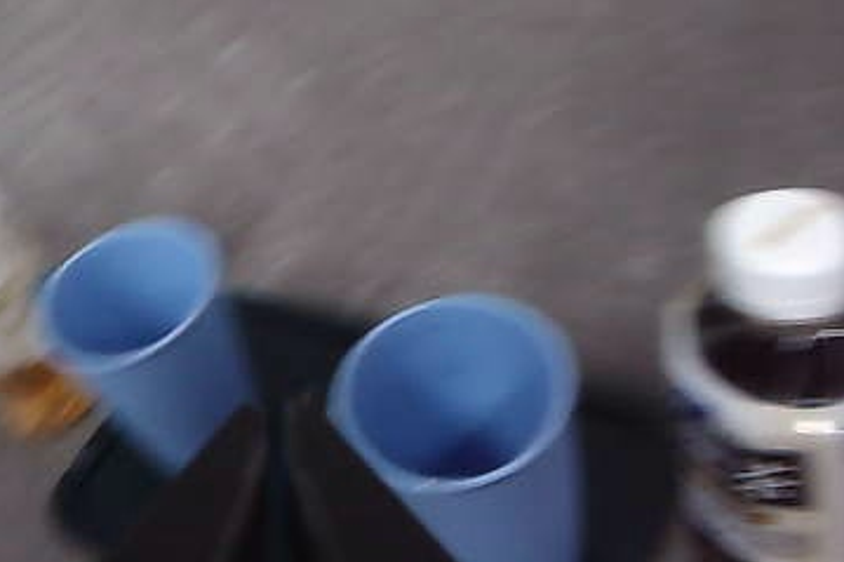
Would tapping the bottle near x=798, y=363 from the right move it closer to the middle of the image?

yes

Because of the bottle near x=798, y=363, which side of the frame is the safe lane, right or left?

left

